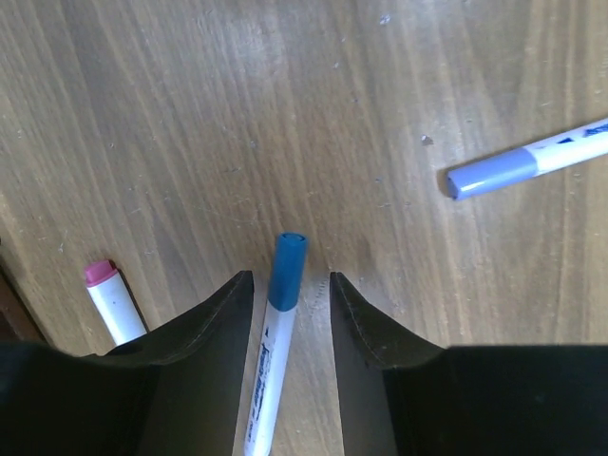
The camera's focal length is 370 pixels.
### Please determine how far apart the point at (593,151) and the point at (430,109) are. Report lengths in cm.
~6.2cm.

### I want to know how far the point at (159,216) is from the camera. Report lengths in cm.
~15.1cm.

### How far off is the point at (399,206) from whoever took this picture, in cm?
~15.1cm.

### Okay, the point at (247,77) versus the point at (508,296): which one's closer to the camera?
The point at (247,77).

